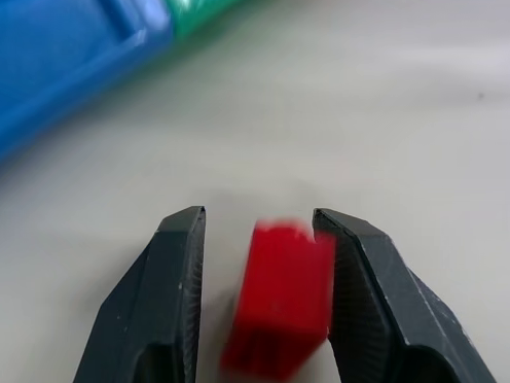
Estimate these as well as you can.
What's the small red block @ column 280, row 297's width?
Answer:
0.016 m
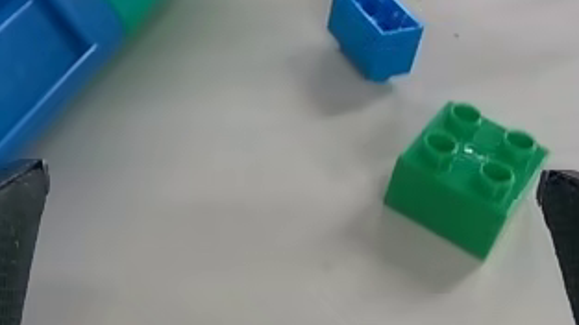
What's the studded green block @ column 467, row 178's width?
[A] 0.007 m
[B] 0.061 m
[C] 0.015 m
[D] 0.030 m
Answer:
D
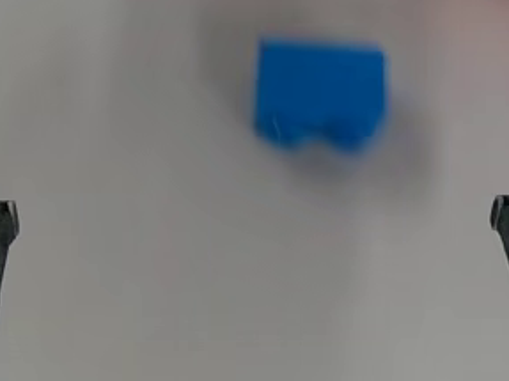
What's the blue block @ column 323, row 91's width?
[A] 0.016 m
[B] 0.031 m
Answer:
B
